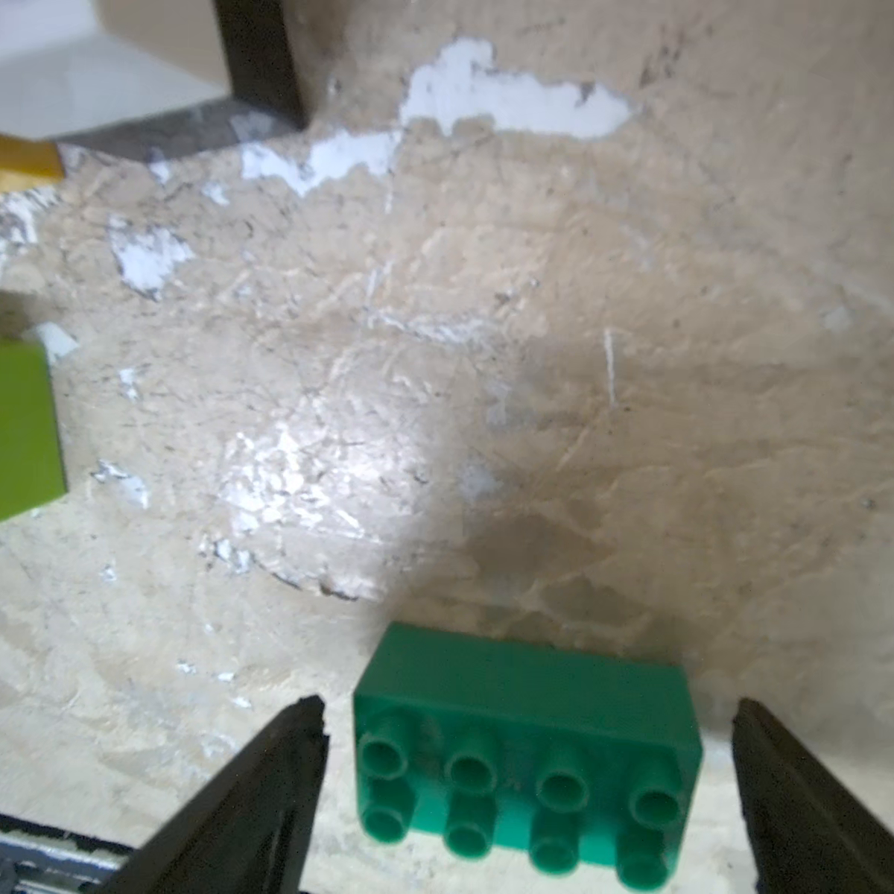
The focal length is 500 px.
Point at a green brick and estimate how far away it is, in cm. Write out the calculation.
Position in the image: (533, 749)
Edges: (355, 728), (694, 785)
Apparent span = √((694 - 355)² + (785 - 728)²) = 344 px
True span ≈ 6.1 cm
Depth = focal length × true span / apparent span = 500 × 6.1 / 344 = 8.9 cm
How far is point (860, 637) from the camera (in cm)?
9.9
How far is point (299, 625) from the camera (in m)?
0.11
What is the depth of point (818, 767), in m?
0.07
